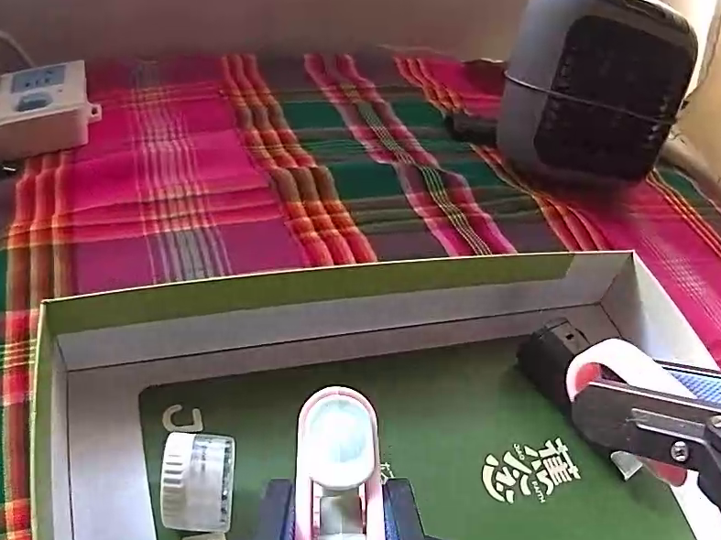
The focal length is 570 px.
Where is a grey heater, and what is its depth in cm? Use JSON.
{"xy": [595, 83], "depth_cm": 26.7}
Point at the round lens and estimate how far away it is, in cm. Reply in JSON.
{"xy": [339, 481], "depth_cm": 11.2}
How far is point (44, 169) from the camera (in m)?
0.26
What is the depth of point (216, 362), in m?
0.20
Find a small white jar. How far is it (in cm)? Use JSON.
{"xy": [199, 486], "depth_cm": 14.0}
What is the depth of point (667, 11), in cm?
24.1
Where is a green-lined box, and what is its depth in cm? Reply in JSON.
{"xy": [101, 426], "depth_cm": 17.2}
